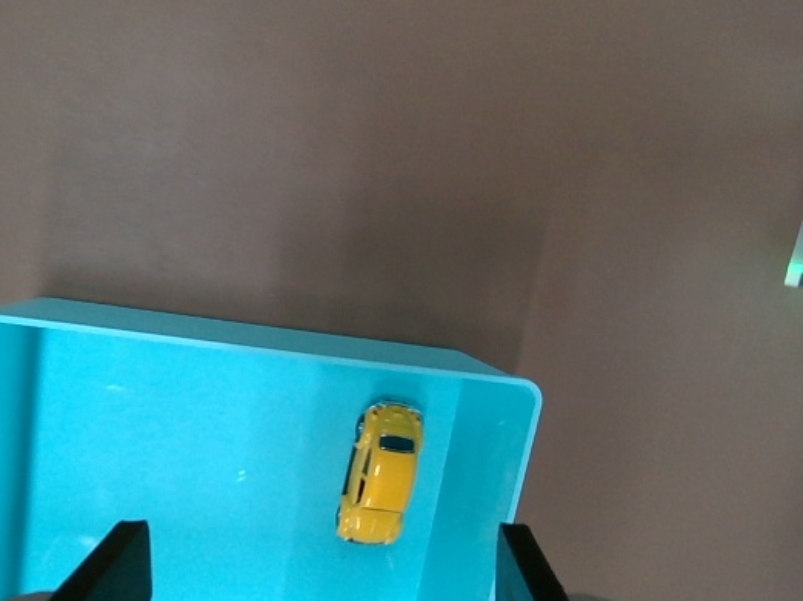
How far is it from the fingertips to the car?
Roughly 24.5 centimeters.
